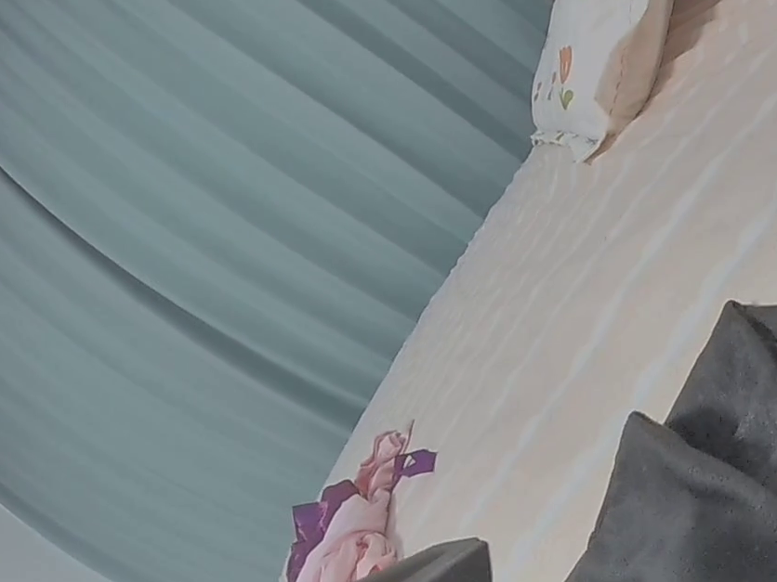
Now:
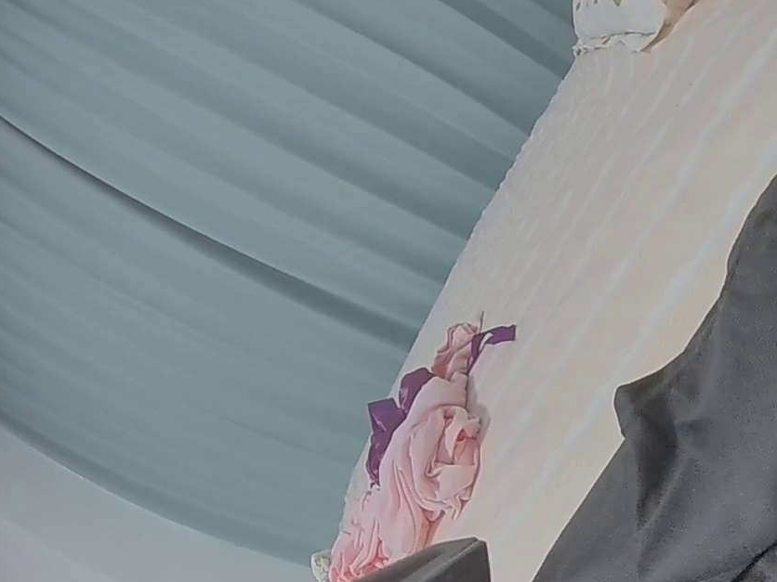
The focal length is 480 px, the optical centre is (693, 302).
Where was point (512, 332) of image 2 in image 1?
[432, 461]
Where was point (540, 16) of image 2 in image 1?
[503, 98]
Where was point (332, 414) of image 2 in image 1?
[272, 487]
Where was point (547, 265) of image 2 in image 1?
[470, 393]
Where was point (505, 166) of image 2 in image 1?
[456, 252]
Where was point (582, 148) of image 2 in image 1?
[519, 258]
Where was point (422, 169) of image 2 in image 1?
[375, 245]
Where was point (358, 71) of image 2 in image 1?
[318, 140]
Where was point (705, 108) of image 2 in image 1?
[629, 251]
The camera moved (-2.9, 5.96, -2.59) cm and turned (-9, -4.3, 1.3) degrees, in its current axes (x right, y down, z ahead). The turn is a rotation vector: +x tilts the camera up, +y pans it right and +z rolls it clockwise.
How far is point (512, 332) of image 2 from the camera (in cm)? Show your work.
Same point in image 1: (432, 461)
Lens distortion: too large to triangulate
Estimated depth ≈ 47.3 cm
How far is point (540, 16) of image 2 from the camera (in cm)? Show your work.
Same point in image 1: (503, 98)
Lens distortion: too large to triangulate
Estimated depth ≈ 130.3 cm
